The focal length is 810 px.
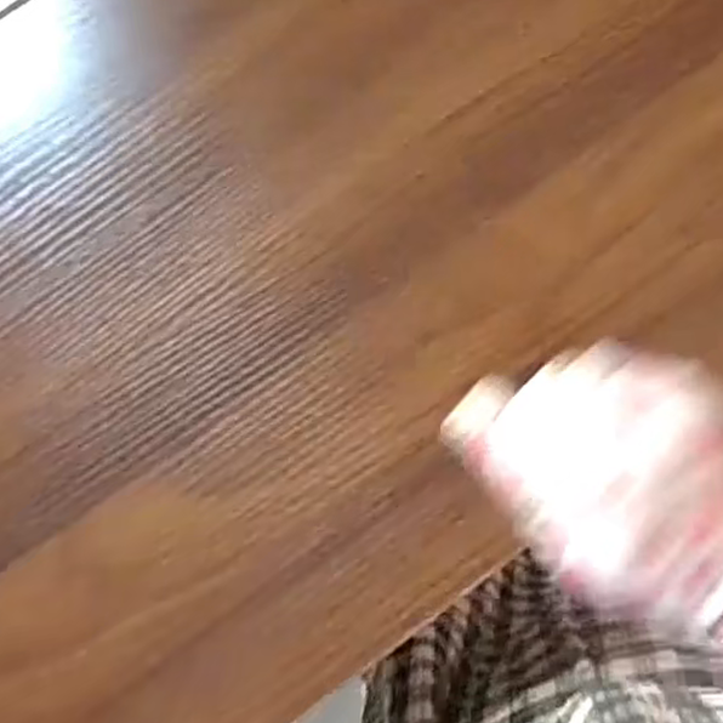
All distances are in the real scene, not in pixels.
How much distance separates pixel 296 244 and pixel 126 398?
0.321 ft

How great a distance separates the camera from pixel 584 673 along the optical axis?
0.435 metres

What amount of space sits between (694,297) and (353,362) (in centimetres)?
15.4

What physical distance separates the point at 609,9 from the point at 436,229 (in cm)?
13.0

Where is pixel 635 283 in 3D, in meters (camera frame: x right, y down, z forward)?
(0.122, -0.035, 0.343)

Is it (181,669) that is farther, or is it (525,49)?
(181,669)

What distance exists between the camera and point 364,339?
37.1 centimetres

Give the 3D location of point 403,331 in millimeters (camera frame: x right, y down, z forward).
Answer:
(21, -15, 366)

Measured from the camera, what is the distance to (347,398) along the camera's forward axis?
0.375 meters

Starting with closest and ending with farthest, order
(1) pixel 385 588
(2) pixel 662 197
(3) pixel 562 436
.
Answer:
1. (3) pixel 562 436
2. (2) pixel 662 197
3. (1) pixel 385 588

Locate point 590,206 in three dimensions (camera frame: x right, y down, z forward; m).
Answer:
(0.103, -0.070, 0.347)

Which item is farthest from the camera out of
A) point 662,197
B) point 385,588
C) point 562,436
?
point 385,588

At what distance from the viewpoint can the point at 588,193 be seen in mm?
347

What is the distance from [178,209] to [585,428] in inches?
8.07

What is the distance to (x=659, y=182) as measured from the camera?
13.40 inches

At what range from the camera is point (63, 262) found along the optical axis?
0.386 m

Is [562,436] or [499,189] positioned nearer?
[562,436]

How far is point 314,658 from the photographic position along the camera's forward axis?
0.377 metres

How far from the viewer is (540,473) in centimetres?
30.9

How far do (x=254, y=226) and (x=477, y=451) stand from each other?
0.467 feet

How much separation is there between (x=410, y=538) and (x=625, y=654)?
0.156 metres

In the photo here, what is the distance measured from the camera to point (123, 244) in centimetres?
38.2

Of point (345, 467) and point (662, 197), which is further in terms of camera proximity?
point (345, 467)
